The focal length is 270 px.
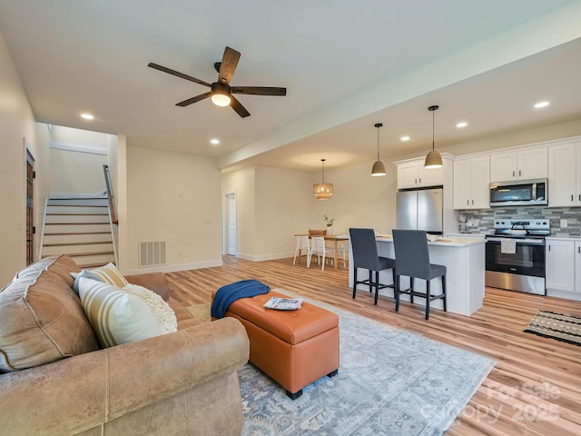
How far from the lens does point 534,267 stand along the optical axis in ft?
13.8

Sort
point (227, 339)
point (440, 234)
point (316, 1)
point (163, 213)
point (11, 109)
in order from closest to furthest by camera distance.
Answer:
1. point (227, 339)
2. point (316, 1)
3. point (11, 109)
4. point (440, 234)
5. point (163, 213)

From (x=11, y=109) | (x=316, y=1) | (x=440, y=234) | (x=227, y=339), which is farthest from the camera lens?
(x=440, y=234)

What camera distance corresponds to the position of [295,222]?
837 cm

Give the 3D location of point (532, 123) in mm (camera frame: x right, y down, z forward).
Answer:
(3807, -1493, 4203)

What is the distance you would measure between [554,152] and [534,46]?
114 inches

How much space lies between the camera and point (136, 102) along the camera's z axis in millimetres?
3613

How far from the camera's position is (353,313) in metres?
3.35

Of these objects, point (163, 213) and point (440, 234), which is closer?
point (440, 234)

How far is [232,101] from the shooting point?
113 inches

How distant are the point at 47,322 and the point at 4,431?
1.00ft

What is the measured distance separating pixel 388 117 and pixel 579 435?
3470 mm

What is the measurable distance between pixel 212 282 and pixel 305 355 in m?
3.62

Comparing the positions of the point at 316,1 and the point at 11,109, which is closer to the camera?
the point at 316,1

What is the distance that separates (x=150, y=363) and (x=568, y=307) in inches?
199

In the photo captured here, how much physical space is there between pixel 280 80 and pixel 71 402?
10.3 ft

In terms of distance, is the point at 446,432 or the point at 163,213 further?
the point at 163,213

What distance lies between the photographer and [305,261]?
24.3ft

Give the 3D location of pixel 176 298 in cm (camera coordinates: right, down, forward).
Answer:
(-174, 122, 407)

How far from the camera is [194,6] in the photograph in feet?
6.61

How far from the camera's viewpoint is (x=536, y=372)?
2.09 m

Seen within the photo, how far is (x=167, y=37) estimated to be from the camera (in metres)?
2.36

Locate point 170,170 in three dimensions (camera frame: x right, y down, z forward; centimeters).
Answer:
(-278, -110, 618)
